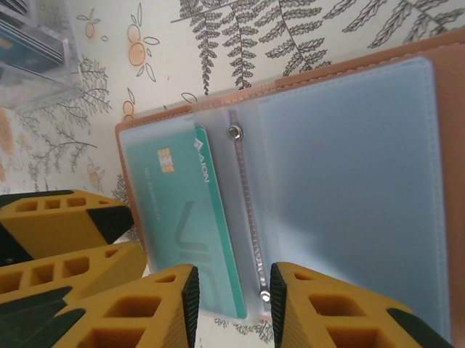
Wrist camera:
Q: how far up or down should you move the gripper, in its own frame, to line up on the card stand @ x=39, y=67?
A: In the gripper's frame, the vertical correction needed to align with the card stand @ x=39, y=67 is 5.5cm up.
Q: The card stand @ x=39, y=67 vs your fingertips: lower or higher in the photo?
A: In the photo, the card stand @ x=39, y=67 appears higher than the fingertips.
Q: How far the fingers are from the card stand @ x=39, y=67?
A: Something like 16.7cm.
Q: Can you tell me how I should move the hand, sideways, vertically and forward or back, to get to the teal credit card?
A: Go 2.8cm to the left, 1.6cm up and 4.8cm forward.
